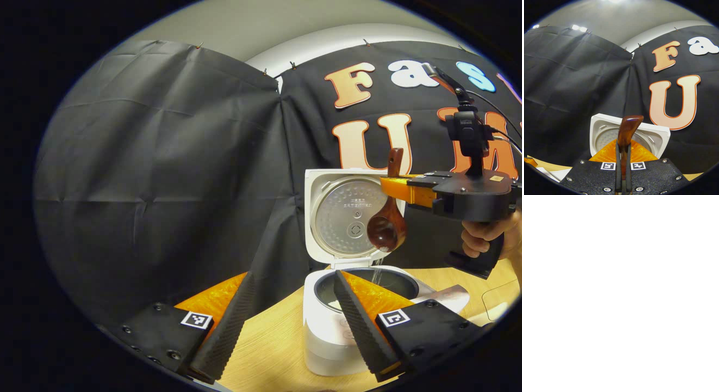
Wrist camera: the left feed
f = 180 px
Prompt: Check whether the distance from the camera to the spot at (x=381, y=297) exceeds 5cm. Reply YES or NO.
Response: YES

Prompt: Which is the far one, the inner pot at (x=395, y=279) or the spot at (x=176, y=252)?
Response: The spot at (x=176, y=252)

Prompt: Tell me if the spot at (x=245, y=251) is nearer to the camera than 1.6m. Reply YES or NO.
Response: YES

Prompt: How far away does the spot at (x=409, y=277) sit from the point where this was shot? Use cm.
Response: 21.2cm

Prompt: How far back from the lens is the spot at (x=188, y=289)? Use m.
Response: 0.524m

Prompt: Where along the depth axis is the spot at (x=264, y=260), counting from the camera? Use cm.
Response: 69.7cm

